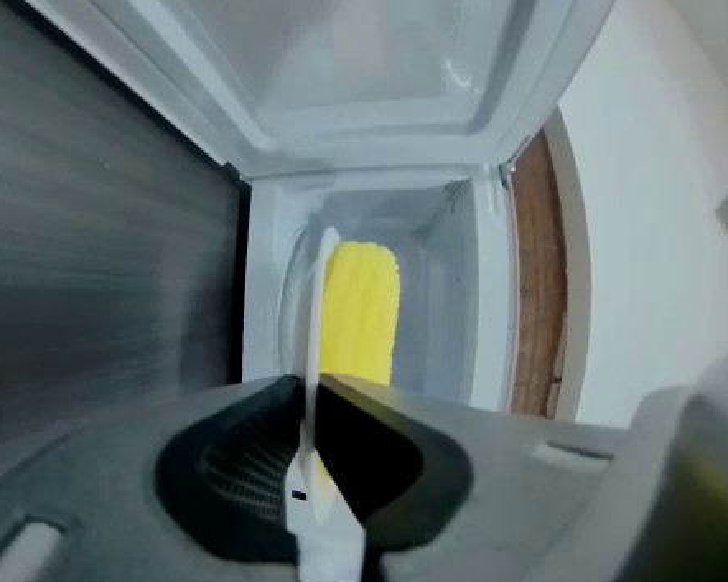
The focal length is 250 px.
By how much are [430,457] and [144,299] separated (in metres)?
0.165

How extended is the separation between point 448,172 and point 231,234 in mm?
204

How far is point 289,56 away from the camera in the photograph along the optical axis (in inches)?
3.48

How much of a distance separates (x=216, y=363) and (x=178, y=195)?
0.147m

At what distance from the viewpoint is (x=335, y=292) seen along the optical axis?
0.436ft

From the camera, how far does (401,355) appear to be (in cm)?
46.1

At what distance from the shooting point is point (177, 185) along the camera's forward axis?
132 millimetres

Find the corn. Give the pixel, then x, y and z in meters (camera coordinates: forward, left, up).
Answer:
(361, 309), at (0.139, 0.001, -0.010)

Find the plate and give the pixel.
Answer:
(320, 309)

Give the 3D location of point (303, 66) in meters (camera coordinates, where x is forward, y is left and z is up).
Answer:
(0.097, 0.026, 0.117)

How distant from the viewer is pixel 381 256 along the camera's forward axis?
0.486 feet

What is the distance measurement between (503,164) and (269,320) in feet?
0.795

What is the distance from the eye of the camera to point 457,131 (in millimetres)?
150

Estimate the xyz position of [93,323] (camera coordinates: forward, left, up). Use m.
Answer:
(0.082, 0.136, -0.022)

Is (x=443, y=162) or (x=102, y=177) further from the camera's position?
(x=443, y=162)

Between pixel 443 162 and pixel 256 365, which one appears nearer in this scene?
pixel 443 162

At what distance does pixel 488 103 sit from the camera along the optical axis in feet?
0.400

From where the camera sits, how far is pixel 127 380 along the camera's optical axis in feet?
0.340

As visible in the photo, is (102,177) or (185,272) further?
(185,272)
